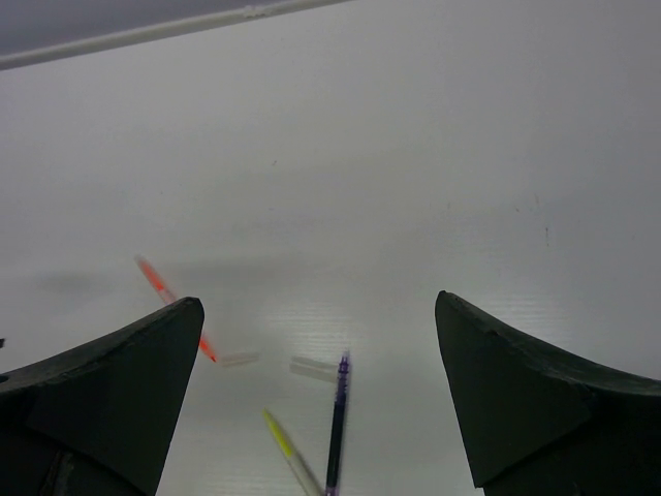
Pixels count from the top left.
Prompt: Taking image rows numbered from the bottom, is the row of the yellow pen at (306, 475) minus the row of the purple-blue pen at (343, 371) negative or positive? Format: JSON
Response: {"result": "negative"}

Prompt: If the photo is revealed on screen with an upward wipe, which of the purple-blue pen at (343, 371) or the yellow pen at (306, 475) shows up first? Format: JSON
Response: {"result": "the yellow pen"}

